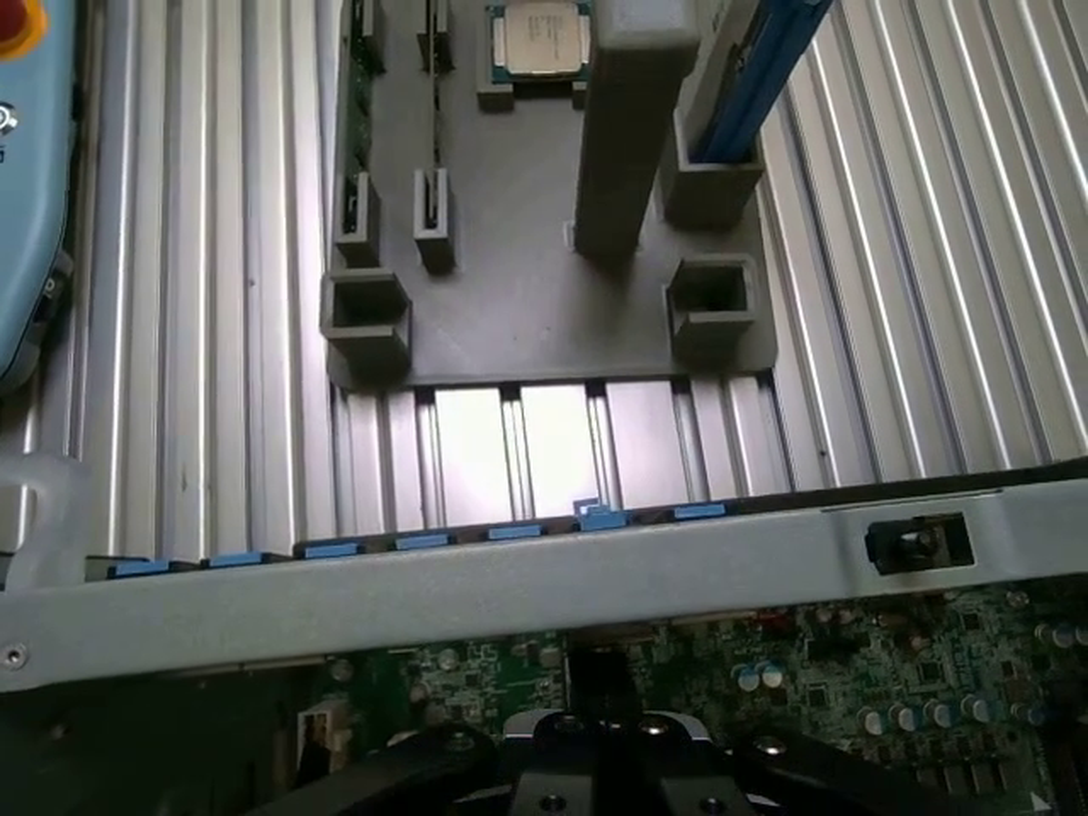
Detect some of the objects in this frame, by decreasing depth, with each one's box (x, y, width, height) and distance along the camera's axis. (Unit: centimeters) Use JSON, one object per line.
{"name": "green circuit board", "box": [343, 0, 39, 177], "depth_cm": 33.3}
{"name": "cpu processor chip", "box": [490, 0, 100, 82], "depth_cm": 33.2}
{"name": "green circuit board", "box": [316, 580, 772, 234], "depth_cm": 25.7}
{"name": "blue plastic tool", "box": [694, 0, 141, 163], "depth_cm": 22.1}
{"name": "grey metal server chassis", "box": [0, 478, 1088, 214], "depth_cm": 11.9}

